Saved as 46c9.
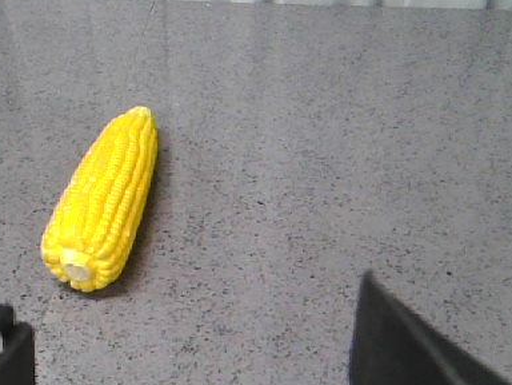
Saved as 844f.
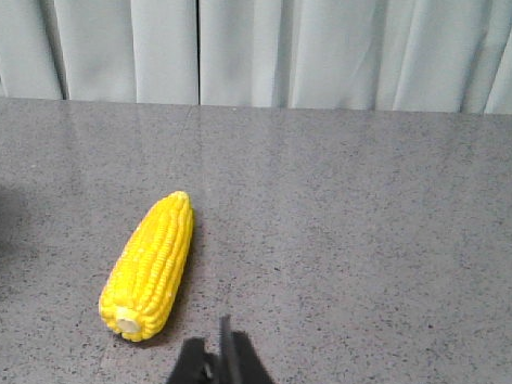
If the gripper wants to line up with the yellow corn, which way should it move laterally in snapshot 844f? left
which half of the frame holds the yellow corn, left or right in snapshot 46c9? left
